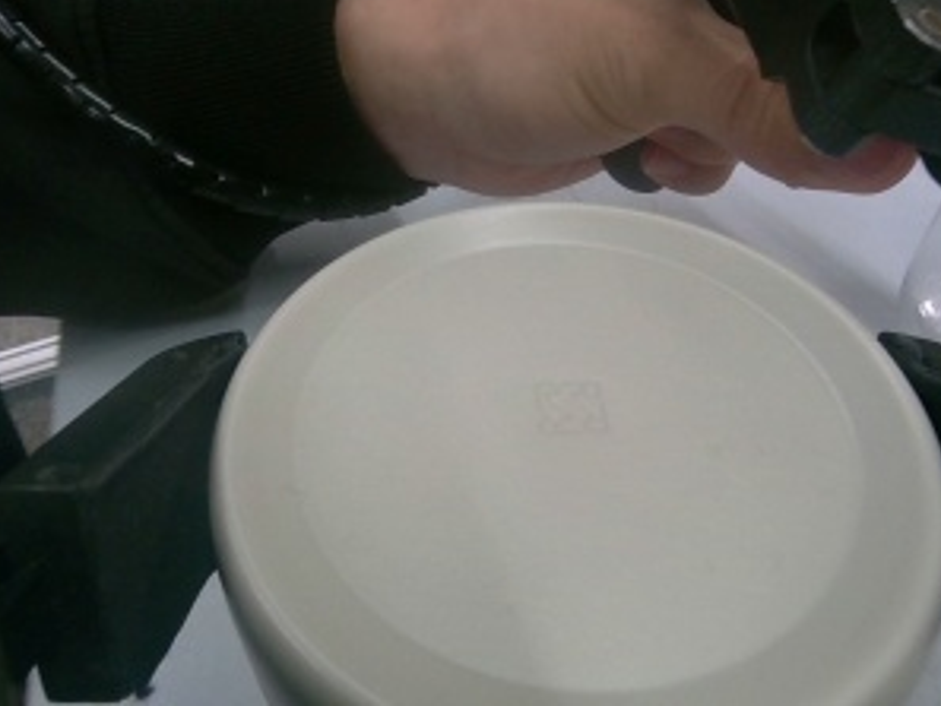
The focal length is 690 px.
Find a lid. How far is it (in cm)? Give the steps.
Pixel: (584, 495)
Edge pixels: (217, 455), (936, 455)
Size in pixels = 936 - 217 = 719 px
Real size ~ 7.3 cm
Distance = focal length * real size / size in pixels = 690 * 7.3 / 719 = 7.0 cm
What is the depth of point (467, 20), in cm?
17.0
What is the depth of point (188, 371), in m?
0.08
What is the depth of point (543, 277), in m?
0.09
